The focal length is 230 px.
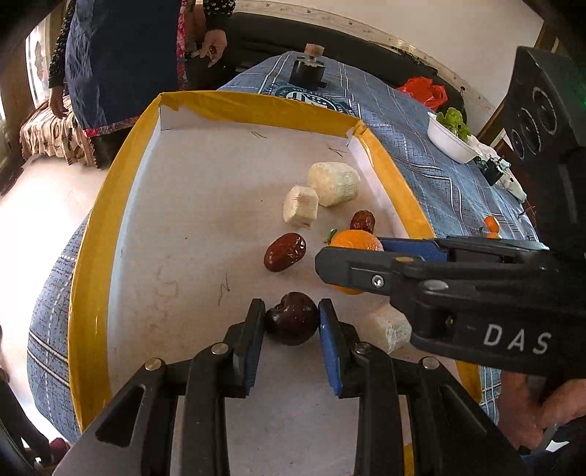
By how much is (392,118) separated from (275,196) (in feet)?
1.192

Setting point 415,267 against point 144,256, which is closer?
point 415,267

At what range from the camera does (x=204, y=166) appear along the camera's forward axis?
0.568ft

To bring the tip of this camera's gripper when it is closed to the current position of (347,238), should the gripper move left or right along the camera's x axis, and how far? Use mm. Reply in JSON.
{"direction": "right", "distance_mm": 32}

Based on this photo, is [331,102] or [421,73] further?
[421,73]

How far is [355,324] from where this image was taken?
14.2cm

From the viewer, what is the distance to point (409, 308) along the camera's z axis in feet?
0.199

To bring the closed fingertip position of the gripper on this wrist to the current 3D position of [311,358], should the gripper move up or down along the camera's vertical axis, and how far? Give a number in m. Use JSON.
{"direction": "down", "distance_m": 0.032}

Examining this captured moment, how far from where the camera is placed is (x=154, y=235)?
0.429 ft

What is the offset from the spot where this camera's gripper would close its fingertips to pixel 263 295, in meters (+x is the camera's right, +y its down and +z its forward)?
(-0.017, -0.005, 0.004)

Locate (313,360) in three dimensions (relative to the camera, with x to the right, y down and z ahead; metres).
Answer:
(0.013, 0.068, 0.122)

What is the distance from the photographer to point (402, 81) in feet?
3.516

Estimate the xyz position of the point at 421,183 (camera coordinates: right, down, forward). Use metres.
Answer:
(0.182, -0.087, 0.271)

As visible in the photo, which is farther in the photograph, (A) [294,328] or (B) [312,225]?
(B) [312,225]

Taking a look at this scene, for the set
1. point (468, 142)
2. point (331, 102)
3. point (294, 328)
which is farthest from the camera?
point (468, 142)

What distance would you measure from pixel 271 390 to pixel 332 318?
56mm

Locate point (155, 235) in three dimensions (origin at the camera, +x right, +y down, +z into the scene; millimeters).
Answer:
(-92, -7, 131)

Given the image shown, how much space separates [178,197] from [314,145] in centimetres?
16.0

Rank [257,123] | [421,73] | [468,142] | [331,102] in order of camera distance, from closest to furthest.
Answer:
[257,123] < [331,102] < [468,142] < [421,73]

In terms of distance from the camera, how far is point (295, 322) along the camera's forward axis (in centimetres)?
10.8

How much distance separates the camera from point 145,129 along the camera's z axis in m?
0.141

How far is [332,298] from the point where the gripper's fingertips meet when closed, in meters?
0.032

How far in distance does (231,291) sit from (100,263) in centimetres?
8.1

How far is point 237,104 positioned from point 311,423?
0.273m

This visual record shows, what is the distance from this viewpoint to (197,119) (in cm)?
19.0

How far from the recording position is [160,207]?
14.2 centimetres

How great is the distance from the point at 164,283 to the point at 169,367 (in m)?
0.064
